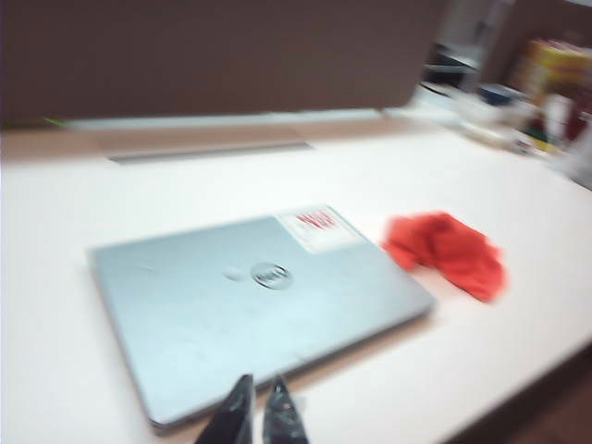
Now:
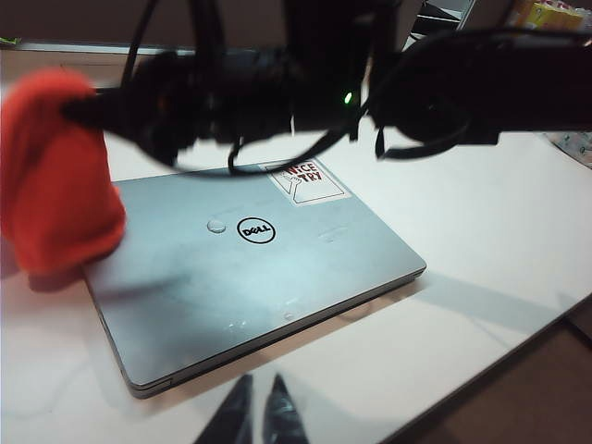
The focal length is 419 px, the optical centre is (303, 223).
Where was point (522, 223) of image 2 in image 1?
[540, 257]
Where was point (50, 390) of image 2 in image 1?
[80, 431]
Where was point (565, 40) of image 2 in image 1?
moved
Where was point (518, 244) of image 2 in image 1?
[537, 278]
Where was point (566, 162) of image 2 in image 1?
[585, 194]
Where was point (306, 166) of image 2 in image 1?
[318, 213]
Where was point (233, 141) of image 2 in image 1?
moved
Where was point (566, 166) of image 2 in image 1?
[585, 198]
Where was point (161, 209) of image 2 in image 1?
[183, 260]
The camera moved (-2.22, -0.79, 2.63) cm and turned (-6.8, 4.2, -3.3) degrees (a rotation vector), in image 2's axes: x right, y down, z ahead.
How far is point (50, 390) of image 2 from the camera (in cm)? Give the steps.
Same point in image 1: (80, 431)
Lens distortion: small
Corrected for the turn = (80, 431) rotated by (6.8, -4.2, 3.3) degrees = (41, 366)
Disparity in y = 366 − 390 = -24 px
Pixels from centre = 366 − 223 = 143 px
Depth = (focal length × move down − pixels from centre × move ahead) / disparity = (419 × (-0.79) − 143 × 2.63) / (-24) = (-331.01 − 376.09) / (-24) = -707.1 / (-24) = 29.5 cm
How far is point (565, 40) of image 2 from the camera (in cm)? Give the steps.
Same point in image 1: it moved, so can't triangulate
Depth by eye ≈ 23.0 cm
